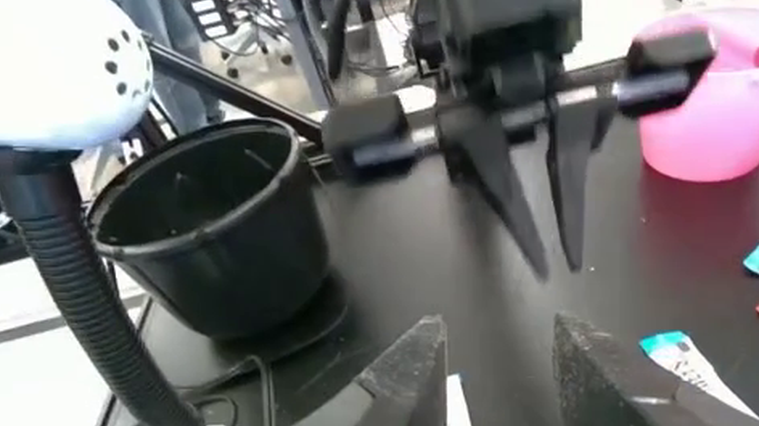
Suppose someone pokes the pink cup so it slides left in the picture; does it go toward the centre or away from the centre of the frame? toward the centre
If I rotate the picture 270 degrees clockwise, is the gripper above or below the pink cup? below
